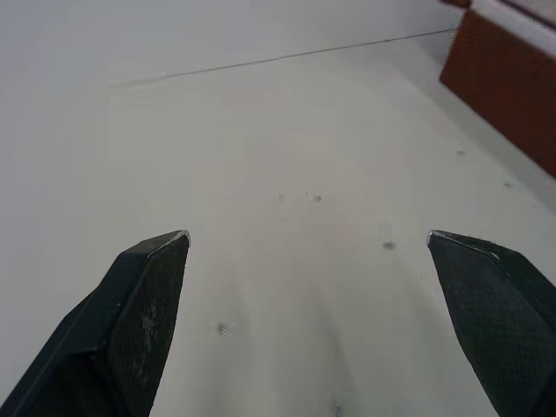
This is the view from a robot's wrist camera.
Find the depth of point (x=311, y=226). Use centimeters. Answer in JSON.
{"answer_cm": 17.5}
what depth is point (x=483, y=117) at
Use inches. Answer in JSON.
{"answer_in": 9.1}
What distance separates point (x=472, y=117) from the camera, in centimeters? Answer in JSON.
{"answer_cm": 23.2}
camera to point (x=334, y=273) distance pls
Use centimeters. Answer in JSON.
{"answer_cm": 15.8}
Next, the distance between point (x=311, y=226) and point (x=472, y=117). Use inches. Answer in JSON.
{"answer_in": 5.7}
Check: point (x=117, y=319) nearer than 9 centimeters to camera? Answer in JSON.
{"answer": true}
